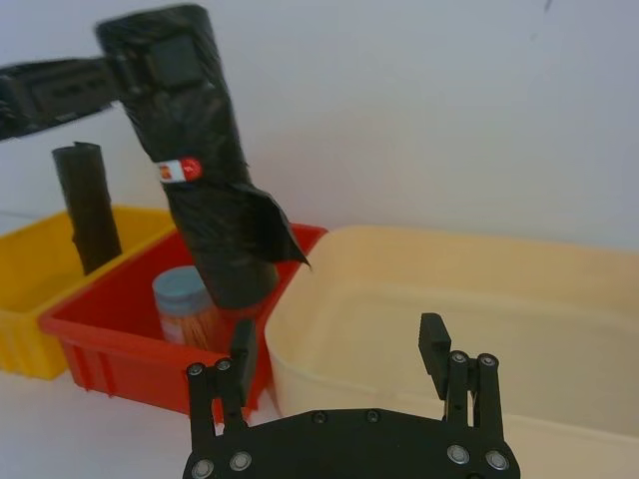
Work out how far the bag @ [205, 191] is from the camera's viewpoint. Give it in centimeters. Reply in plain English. The camera's distance to the bag @ [205, 191] comes out to 23.4 centimeters.
